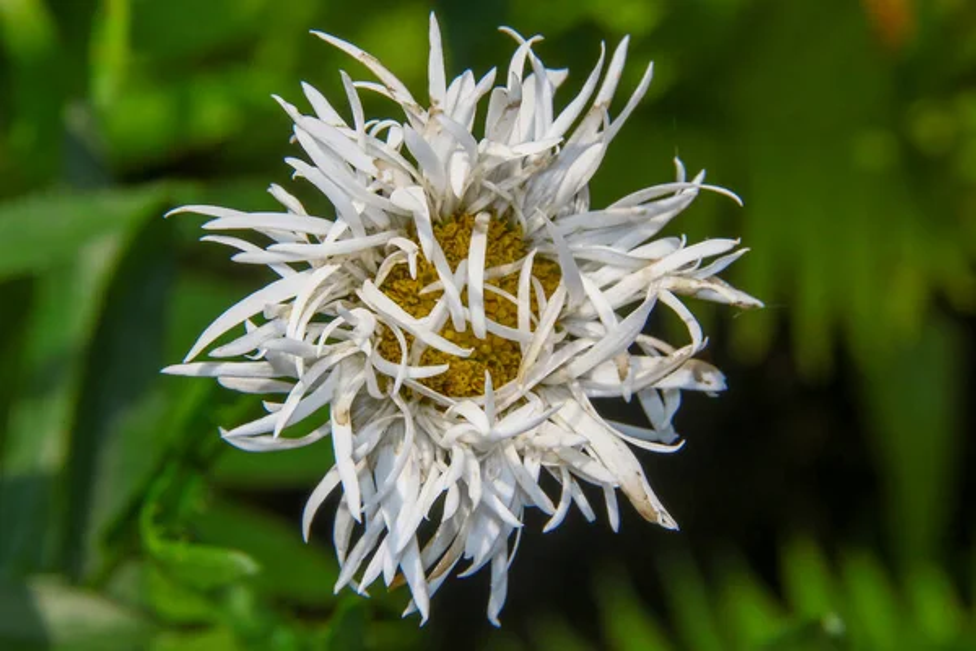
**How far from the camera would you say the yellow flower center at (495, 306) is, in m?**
About 0.276 m.

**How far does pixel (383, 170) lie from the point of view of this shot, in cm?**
About 26.8 cm.

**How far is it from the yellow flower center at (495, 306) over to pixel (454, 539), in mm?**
About 36 mm.

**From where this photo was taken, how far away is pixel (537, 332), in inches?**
About 10.6 in.

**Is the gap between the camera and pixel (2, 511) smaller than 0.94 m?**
Yes.

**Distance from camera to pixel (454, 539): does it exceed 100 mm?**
Yes.

